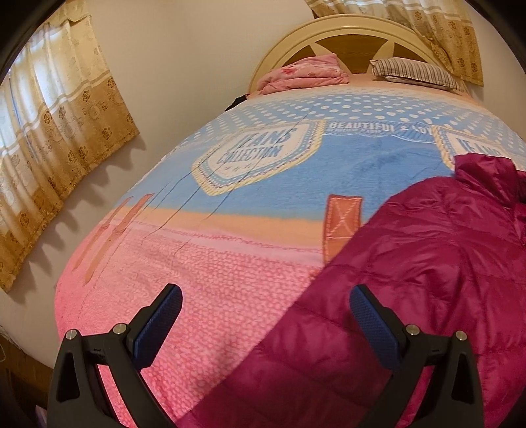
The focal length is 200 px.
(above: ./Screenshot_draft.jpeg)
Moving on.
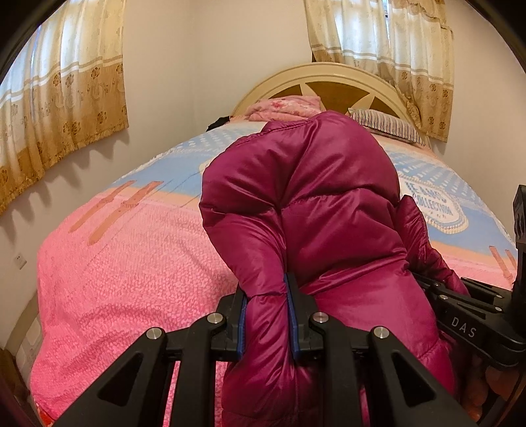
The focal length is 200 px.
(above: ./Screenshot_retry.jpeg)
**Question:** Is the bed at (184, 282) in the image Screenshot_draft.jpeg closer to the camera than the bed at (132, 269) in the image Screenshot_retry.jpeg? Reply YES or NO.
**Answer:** YES

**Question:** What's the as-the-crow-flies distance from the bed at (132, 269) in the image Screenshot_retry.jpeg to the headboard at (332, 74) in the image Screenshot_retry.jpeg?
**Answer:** about 1901 mm

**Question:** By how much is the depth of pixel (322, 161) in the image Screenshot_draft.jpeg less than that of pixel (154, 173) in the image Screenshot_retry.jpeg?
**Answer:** 248 mm

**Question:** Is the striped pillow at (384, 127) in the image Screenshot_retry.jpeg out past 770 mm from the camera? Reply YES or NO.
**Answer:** YES

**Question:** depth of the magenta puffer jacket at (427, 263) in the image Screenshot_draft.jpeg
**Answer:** about 121 mm

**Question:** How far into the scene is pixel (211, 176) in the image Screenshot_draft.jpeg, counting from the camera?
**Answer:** about 421 mm

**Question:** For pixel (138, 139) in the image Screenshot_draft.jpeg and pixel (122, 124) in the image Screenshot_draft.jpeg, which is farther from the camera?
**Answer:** pixel (138, 139) in the image Screenshot_draft.jpeg

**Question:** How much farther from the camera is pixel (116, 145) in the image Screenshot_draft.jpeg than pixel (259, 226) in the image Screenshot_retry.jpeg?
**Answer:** 910 mm

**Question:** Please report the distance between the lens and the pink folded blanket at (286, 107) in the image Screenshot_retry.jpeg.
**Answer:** about 1253 mm

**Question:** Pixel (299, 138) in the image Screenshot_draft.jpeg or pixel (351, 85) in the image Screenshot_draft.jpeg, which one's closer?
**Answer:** pixel (299, 138) in the image Screenshot_draft.jpeg

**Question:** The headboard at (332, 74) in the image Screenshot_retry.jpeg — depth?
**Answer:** about 1312 mm

